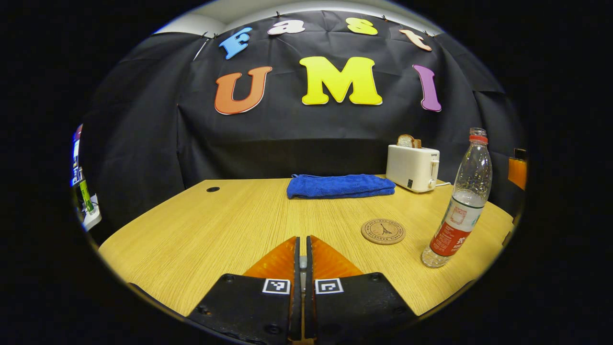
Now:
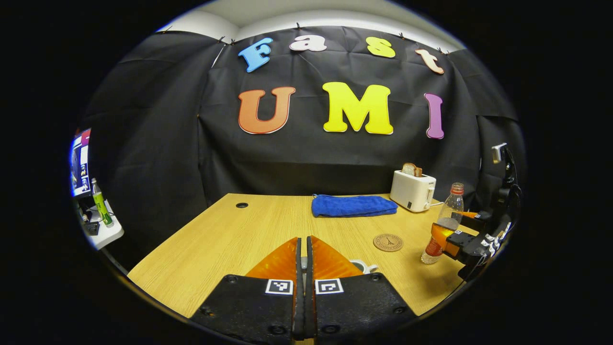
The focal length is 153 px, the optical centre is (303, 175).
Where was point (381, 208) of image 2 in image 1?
[374, 187]
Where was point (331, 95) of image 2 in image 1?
[309, 68]
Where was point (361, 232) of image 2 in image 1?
[347, 216]
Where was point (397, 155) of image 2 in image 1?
[389, 126]
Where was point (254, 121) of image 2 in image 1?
[229, 102]
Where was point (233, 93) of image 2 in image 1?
[212, 80]
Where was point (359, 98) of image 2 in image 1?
[340, 70]
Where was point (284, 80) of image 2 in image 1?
[261, 61]
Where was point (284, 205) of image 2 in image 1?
[258, 188]
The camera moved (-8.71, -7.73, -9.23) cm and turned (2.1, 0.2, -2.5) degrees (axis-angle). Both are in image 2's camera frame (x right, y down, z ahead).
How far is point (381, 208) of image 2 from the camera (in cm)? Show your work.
Same point in image 1: (374, 187)
Lens distortion: too large to triangulate
Depth by eye ≈ 50.5 cm
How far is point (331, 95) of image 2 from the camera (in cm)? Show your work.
Same point in image 1: (309, 68)
Lens distortion: too large to triangulate
Depth by eye ≈ 63.7 cm
